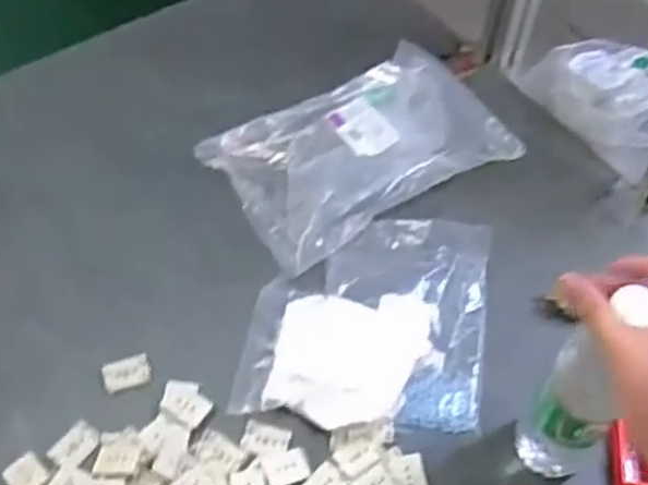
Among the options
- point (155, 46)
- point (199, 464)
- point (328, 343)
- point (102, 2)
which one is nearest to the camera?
point (199, 464)

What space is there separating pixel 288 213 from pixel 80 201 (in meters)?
0.20

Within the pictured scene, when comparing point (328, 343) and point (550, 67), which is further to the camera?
point (550, 67)

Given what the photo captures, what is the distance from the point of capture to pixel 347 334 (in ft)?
2.37

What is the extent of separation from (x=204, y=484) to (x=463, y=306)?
27.7cm

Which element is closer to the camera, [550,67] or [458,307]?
[458,307]

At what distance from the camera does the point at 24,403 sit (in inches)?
27.40

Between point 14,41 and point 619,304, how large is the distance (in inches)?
72.64

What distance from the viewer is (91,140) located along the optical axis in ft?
2.81

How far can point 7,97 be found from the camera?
34.99 inches

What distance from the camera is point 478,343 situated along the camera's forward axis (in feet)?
2.35

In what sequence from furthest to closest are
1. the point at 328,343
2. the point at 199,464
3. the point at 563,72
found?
the point at 563,72
the point at 328,343
the point at 199,464

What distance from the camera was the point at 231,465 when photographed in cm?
64.8

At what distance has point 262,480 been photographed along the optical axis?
641 millimetres

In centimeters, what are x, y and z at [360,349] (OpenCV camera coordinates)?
(3.2, 9.4, 71.3)

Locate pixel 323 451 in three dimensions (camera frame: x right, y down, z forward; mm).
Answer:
(0, 170, 664)

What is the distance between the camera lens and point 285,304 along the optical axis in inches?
28.57

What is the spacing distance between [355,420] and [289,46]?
0.50 m

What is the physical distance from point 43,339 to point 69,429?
9.1 cm

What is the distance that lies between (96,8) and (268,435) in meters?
1.74

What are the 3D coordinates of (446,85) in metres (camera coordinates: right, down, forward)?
(0.126, -0.161, 0.837)

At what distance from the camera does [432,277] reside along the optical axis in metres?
0.75

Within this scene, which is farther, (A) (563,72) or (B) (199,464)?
(A) (563,72)
